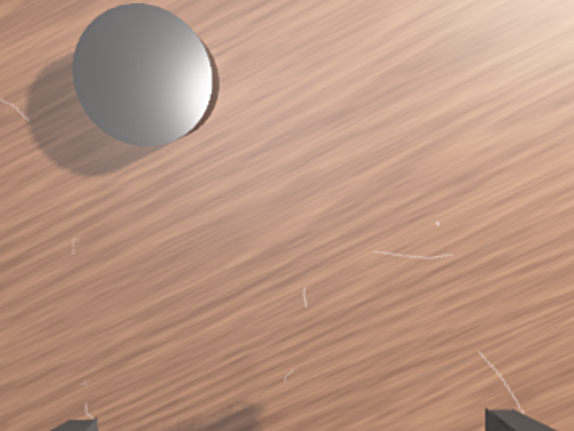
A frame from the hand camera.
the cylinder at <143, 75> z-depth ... 15.9 centimeters
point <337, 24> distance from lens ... 18.8 centimeters
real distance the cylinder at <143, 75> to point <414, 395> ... 18.0 centimeters
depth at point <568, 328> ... 22.2 centimeters
